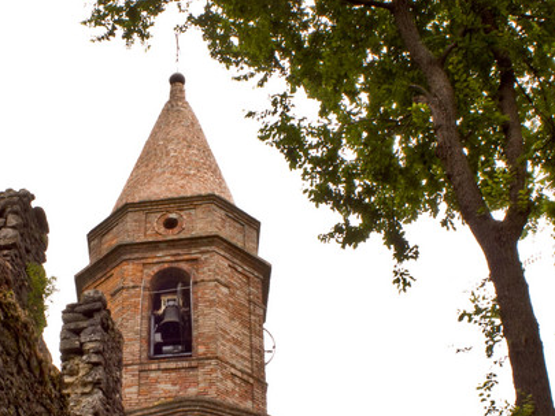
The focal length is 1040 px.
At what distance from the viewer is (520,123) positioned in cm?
894

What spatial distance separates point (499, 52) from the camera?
9.21 metres

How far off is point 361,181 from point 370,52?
1222 mm

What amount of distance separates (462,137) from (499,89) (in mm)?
500

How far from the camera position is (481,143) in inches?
376

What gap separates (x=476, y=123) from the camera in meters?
9.43

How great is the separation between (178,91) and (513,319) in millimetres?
23528

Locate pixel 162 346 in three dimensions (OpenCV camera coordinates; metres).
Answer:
(-2.36, 2.86, 21.22)

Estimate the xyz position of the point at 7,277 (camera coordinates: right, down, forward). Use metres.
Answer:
(-2.18, 0.55, 8.25)

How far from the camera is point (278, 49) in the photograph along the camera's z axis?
10486 mm

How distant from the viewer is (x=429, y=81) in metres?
8.88

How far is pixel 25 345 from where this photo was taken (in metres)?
8.40

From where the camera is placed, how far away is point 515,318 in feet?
24.3

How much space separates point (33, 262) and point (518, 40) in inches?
181

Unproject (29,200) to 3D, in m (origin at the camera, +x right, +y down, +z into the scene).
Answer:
(-2.30, -0.08, 9.52)

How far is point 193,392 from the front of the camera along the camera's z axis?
19.8 metres
